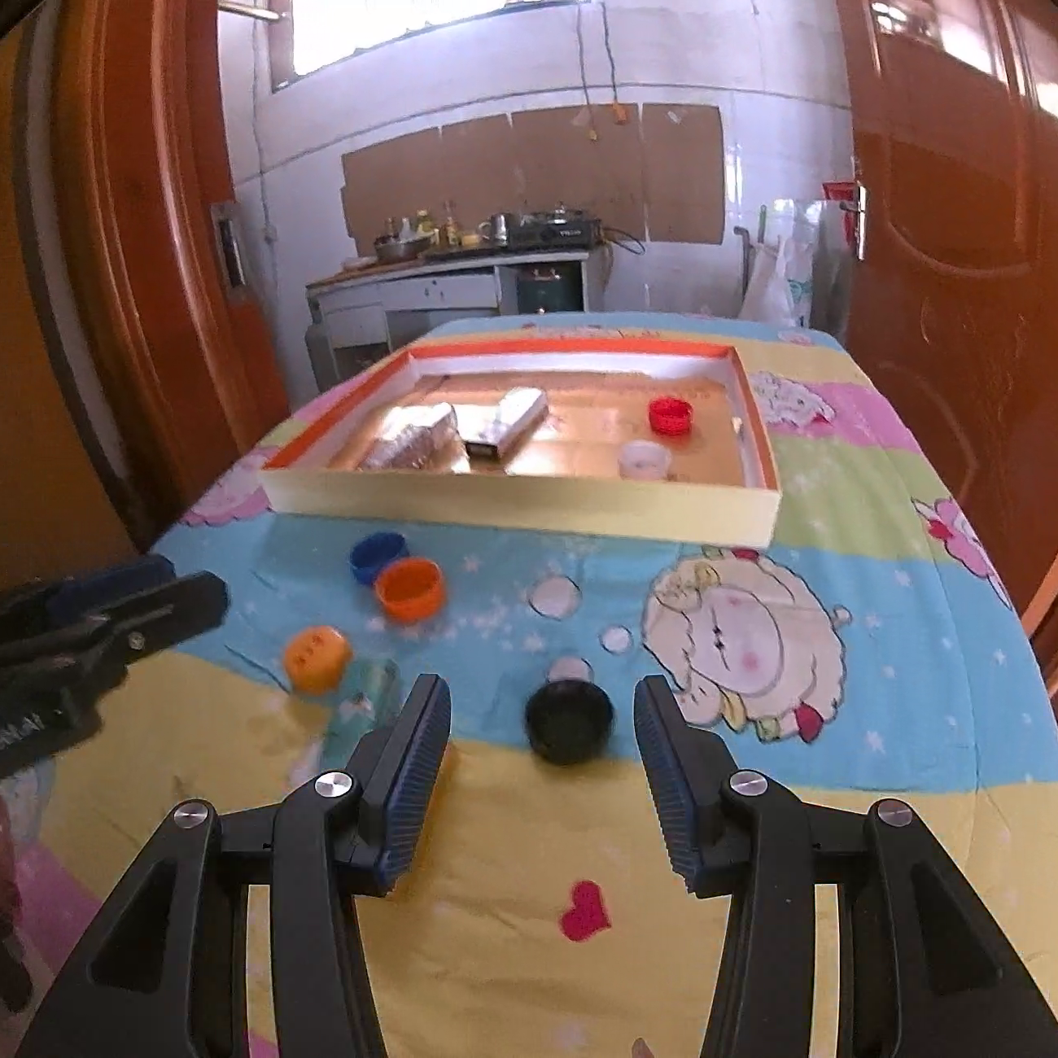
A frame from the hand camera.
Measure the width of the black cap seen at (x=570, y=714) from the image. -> 2.9 cm
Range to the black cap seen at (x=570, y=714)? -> 16.0 cm
